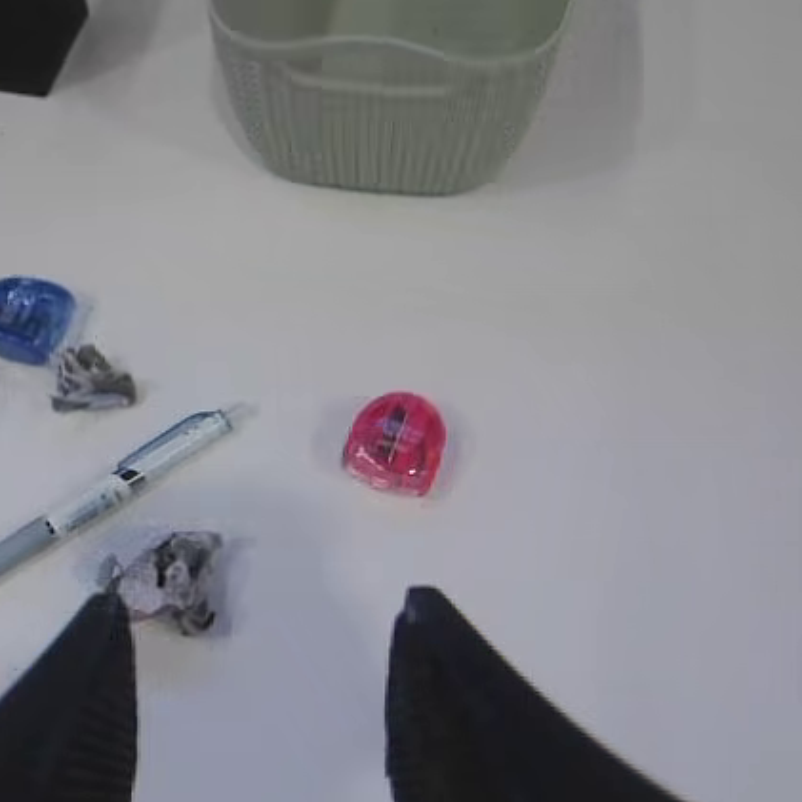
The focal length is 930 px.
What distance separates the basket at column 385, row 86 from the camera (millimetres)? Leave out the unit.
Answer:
378
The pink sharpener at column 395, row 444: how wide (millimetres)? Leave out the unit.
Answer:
36
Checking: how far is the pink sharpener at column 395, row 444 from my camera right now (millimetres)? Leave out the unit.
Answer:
365
